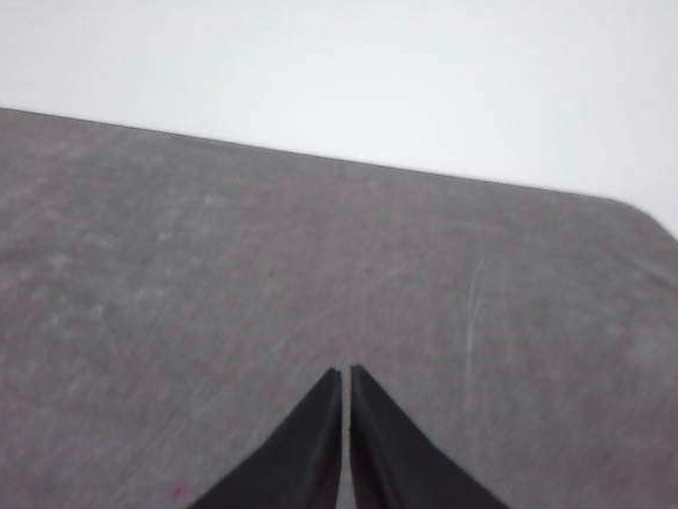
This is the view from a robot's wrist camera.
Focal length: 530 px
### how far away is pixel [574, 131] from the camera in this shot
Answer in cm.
68.8 cm

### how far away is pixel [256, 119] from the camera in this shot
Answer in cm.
70.6 cm

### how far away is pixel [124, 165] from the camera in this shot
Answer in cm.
60.2 cm

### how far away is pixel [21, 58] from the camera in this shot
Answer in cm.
68.5 cm

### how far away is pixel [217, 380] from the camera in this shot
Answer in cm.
33.4 cm

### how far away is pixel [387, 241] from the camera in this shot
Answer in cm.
53.0 cm

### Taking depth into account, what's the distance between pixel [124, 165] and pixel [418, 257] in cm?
34.5 cm

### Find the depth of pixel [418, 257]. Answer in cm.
50.9 cm

